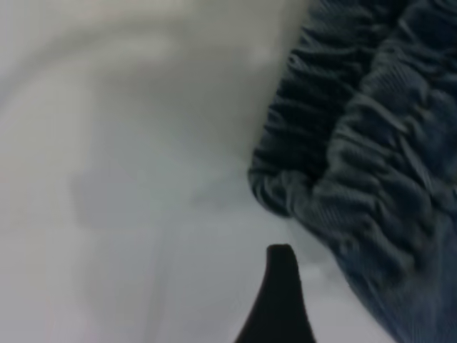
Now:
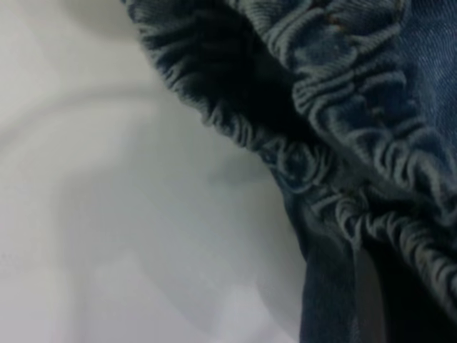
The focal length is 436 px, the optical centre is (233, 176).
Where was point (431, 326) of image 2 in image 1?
on the gripper
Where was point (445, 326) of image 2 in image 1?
on the gripper
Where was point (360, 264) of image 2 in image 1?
on the gripper
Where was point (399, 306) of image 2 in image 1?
on the gripper
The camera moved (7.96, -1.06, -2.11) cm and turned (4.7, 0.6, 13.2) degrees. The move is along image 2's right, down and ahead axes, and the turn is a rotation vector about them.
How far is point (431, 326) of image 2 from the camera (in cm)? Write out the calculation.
In image 1: it moves with the camera, so can't triangulate
Estimated depth ≈ 8.5 cm
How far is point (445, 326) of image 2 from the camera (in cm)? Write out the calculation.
In image 1: it moves with the camera, so can't triangulate
Estimated depth ≈ 8.6 cm
